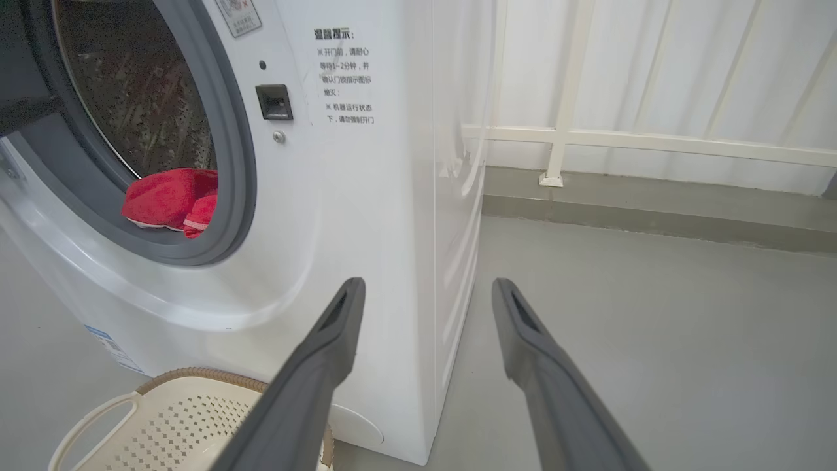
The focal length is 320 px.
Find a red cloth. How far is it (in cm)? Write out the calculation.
Pixel: (164, 195)
Edges: (167, 227), (172, 169)
Size in pixels = sqrt((172 - 167)^2 + (227 - 169)^2) = 58 px
Real size ≈ 7.0 cm
Depth = focal length * real size / size in pixels = 320 * 7.0 / 58 = 38.6 cm
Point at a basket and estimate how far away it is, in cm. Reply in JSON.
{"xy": [193, 403], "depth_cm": 45.3}
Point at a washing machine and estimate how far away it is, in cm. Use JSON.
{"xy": [315, 95], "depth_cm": 18.1}
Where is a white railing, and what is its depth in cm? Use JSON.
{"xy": [562, 136], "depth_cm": 100.0}
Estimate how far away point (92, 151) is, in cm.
38.6
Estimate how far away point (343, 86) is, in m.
0.173
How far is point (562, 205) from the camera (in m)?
0.985
